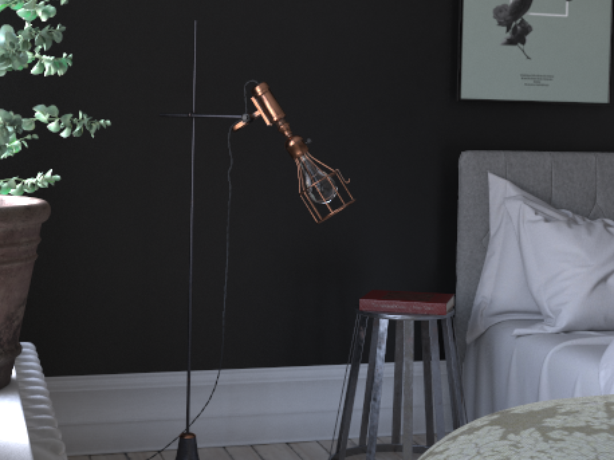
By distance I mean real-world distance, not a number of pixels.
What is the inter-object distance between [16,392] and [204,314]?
9.76 feet

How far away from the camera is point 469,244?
5.32 meters

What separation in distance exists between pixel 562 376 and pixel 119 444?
1.89m

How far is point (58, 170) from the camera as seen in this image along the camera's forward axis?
494 cm

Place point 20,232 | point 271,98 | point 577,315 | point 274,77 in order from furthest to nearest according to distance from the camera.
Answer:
point 274,77 → point 577,315 → point 271,98 → point 20,232

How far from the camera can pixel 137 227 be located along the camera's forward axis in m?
5.05

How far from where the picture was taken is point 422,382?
5461 millimetres

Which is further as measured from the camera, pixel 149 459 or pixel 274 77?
pixel 274 77

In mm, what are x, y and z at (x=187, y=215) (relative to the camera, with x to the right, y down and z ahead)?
(-512, -65, 5107)

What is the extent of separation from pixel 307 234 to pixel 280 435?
888 millimetres

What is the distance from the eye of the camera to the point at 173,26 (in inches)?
197

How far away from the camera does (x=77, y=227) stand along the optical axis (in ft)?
16.3

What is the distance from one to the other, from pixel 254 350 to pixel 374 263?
0.67 m

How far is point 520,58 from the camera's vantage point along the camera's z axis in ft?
17.8

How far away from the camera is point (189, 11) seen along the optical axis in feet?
16.5

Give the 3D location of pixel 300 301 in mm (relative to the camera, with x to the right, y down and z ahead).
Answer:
(-26, 312, 5284)

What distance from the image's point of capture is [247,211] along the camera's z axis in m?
5.18

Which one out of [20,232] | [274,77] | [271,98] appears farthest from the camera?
[274,77]

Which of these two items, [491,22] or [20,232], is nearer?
[20,232]

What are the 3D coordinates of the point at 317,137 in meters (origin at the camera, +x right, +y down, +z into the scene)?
(0.04, -0.41, 5.23)

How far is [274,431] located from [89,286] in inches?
40.6

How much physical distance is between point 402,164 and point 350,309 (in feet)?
2.27

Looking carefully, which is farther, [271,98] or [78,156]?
[78,156]
